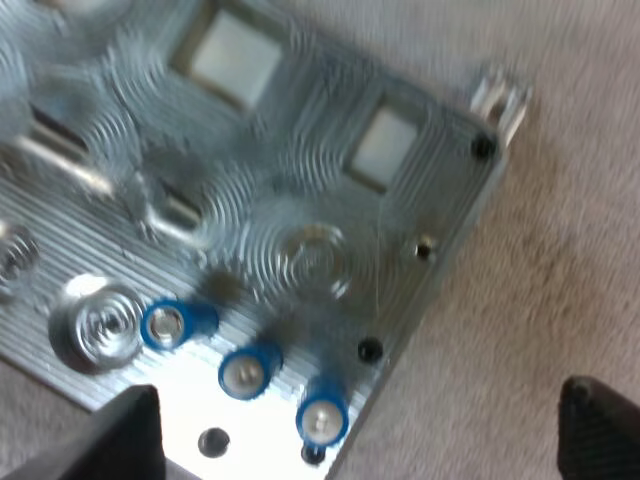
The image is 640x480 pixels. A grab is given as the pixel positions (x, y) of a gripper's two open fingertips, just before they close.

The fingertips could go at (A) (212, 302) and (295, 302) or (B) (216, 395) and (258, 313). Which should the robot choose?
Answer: B

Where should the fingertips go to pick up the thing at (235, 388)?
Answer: [[212, 376], [295, 374]]

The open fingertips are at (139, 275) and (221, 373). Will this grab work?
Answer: No

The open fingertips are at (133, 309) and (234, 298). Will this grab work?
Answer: Yes

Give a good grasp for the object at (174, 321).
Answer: [[153, 376], [235, 277]]

